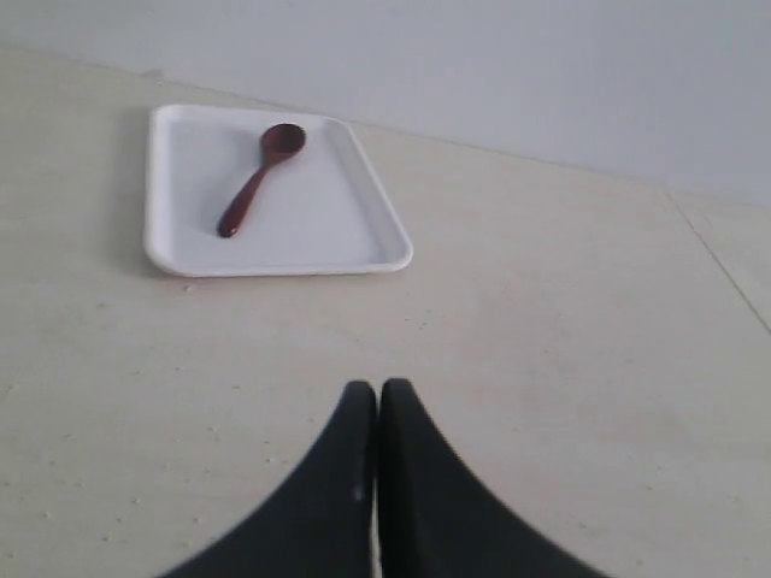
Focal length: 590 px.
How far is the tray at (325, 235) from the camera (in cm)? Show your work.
True size ~ 19.7 cm
Opposite edges: (146, 190), (383, 190)
Size in pixels = 383 - 146 = 237 px
Depth = focal length * true size / size in pixels = 590 * 19.7 / 237 = 49.0 cm
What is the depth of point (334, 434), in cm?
9.3
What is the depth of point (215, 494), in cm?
28.4
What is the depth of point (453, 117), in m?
0.658
